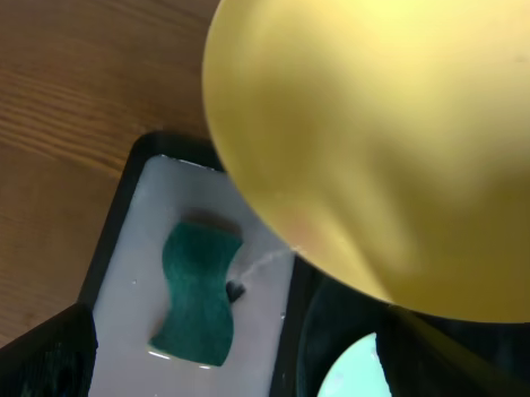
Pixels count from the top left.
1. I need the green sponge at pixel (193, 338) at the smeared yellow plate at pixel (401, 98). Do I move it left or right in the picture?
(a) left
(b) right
b
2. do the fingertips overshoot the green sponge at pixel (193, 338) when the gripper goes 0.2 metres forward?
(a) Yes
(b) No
a
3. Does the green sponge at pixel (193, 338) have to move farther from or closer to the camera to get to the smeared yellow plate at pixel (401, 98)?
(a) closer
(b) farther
a
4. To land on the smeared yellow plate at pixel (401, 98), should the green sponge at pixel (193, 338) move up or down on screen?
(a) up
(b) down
a
